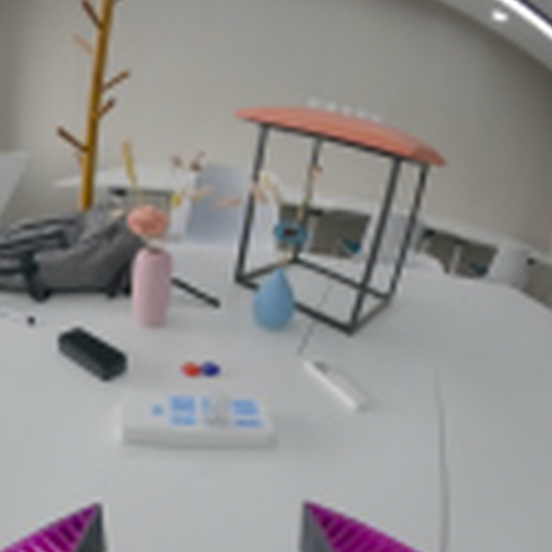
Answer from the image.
Q: Order the point at x=378, y=134 and the point at x=36, y=197 by distance to the camera: which is closest?
A: point at x=378, y=134
Q: Camera distance of the point at x=300, y=105 (metres)? Number only.
A: 3.00
Q: Find the difference in distance from the camera, the point at x=144, y=21 versus the point at x=56, y=256. (Unit: metres) Number only.
A: 1.68
Q: depth check: the point at x=456, y=90 beyond the point at x=17, y=109?
A: yes
Q: Roughly how far is the point at x=144, y=21 from the point at x=300, y=105 in the actual scene (metres)? Number only.
A: 1.27
